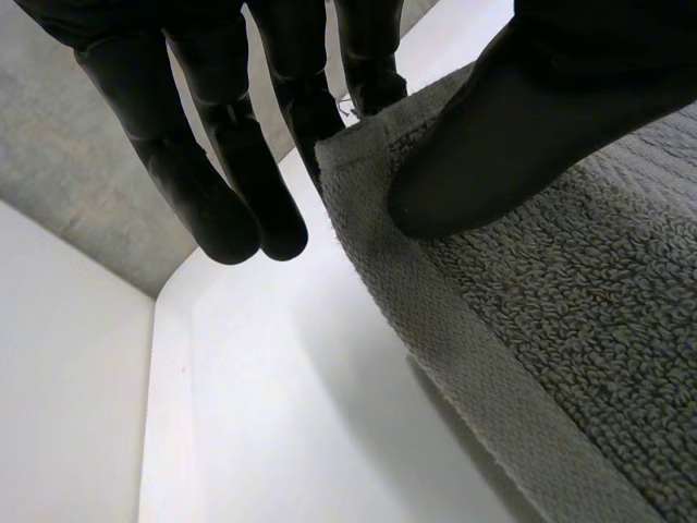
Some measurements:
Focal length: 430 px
which of point (160, 288) and point (148, 430) does the camera see from farther away
point (160, 288)
distance from camera to point (183, 466)?
It's 29.2 cm away.
Which lies at the greater depth: point (64, 485) or point (39, 289)?
The farther one is point (39, 289).
Point (107, 174): less than 100 cm from camera?
yes
From where this photo was taken, how far away is point (320, 445)?
21.6 cm, roughly.
